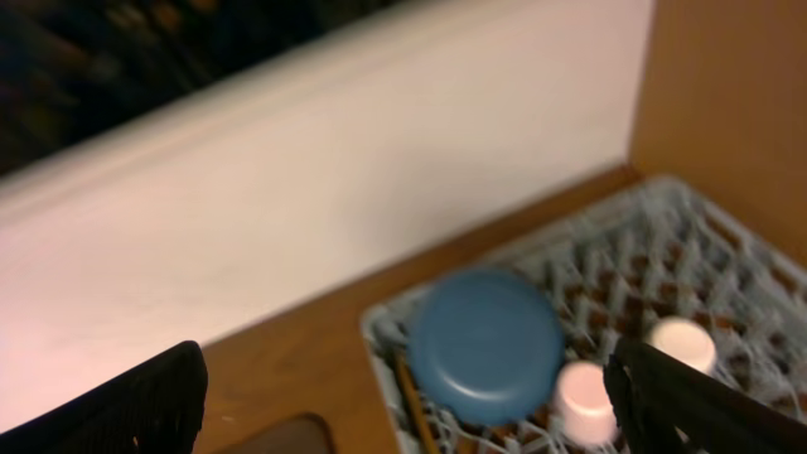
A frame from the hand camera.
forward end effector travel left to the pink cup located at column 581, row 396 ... 244 millimeters
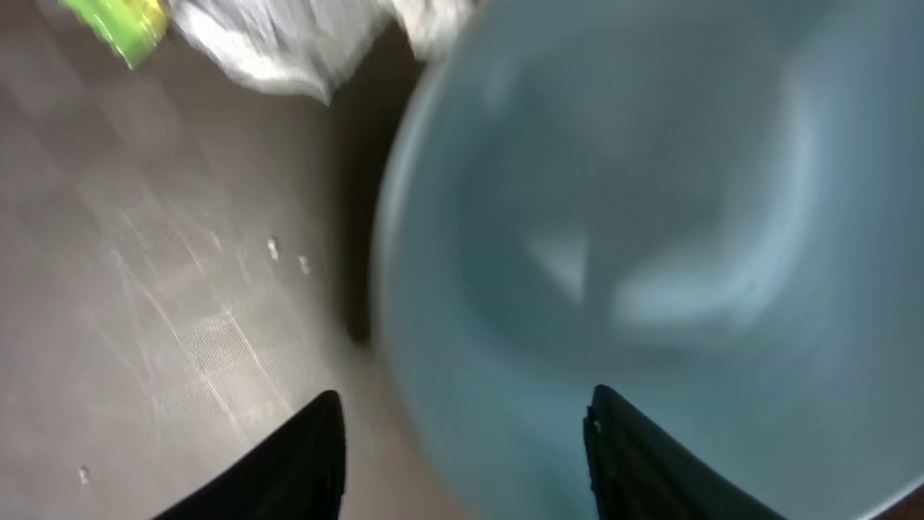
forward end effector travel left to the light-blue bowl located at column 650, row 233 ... 43 millimeters
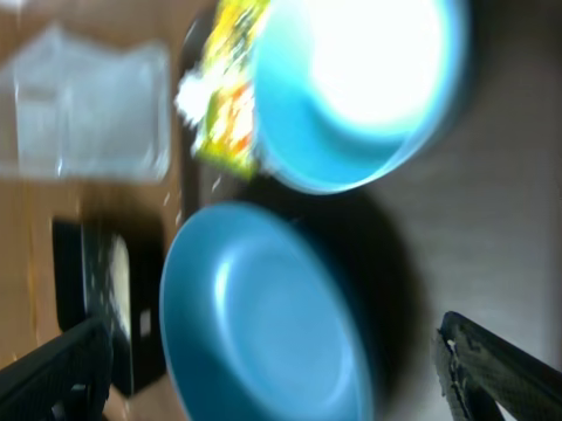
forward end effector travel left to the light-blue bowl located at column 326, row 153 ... 157 millimeters
